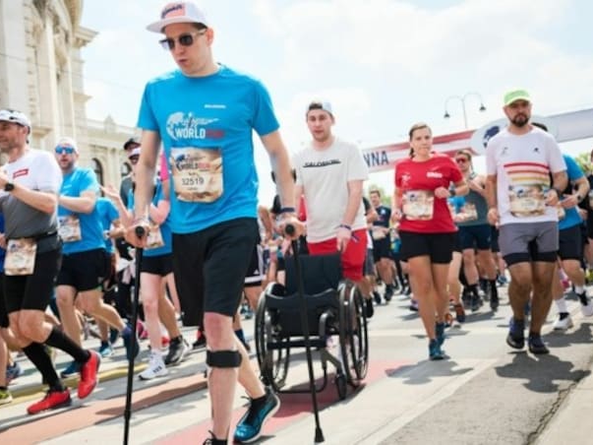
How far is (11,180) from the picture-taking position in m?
5.19

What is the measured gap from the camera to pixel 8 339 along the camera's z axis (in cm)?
667

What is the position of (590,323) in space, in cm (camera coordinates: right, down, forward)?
(321, 110, 811)

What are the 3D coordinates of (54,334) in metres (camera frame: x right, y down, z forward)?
(-1.88, 0.87, 5.64)

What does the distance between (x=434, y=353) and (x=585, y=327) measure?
236 cm

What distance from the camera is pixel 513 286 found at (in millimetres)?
6351

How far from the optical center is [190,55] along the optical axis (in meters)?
3.56

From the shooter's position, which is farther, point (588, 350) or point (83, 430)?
point (588, 350)

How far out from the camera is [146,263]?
23.3 feet

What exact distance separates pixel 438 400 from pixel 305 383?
134 cm

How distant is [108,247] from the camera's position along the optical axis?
10174 millimetres

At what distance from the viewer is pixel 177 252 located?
3.63 m

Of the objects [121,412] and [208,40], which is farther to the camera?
[121,412]

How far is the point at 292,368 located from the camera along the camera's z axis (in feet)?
21.4

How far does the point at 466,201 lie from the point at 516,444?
789cm

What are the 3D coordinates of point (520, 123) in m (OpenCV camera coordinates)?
(1.93, -0.85, 6.38)

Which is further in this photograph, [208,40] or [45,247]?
[45,247]

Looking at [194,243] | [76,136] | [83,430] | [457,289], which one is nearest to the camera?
[194,243]

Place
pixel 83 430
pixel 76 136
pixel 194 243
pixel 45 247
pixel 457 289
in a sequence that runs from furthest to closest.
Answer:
pixel 76 136, pixel 457 289, pixel 45 247, pixel 83 430, pixel 194 243

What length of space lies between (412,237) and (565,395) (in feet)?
7.84

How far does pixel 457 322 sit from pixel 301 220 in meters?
3.46

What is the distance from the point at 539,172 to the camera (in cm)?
634

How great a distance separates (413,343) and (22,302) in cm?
407
